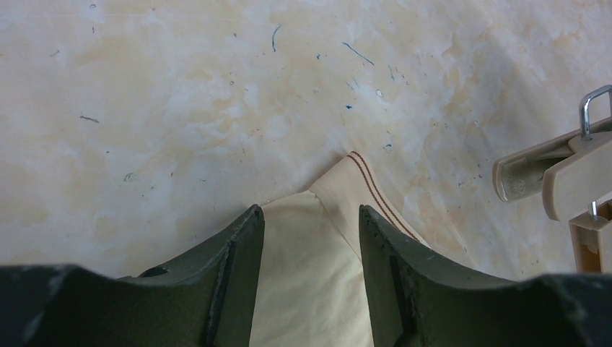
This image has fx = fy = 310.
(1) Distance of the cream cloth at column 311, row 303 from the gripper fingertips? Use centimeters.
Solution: around 4.5 centimeters
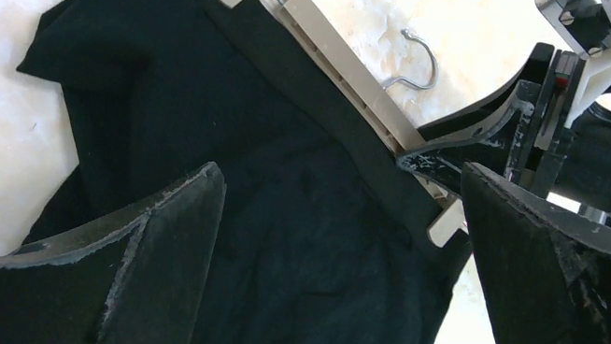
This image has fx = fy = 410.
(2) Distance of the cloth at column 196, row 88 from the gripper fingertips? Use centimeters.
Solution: around 12.6 centimeters
